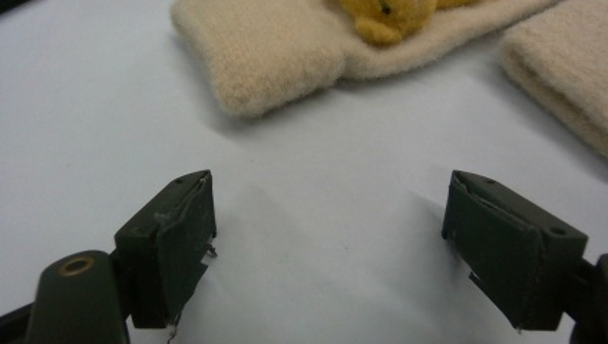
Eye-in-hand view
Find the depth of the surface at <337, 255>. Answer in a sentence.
I'd say 10.3 centimeters.
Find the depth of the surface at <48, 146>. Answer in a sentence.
I'd say 12.2 centimeters.
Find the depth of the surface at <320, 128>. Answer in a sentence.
I'd say 12.7 centimeters.
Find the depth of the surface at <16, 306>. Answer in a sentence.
I'd say 9.5 centimeters.
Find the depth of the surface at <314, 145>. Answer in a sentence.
I'd say 12.3 centimeters.
